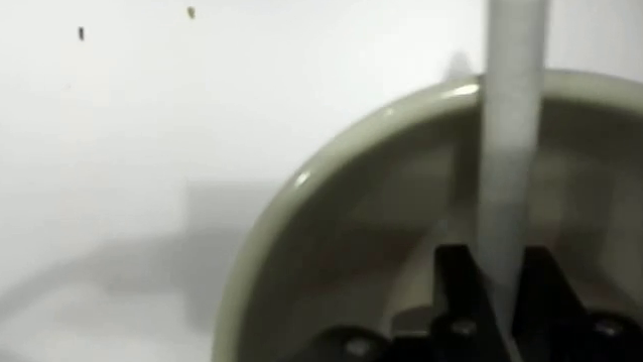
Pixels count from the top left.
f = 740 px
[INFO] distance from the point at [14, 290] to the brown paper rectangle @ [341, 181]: no brown paper rectangle visible
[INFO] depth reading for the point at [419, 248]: 0.20 m
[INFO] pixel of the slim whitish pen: [513, 82]
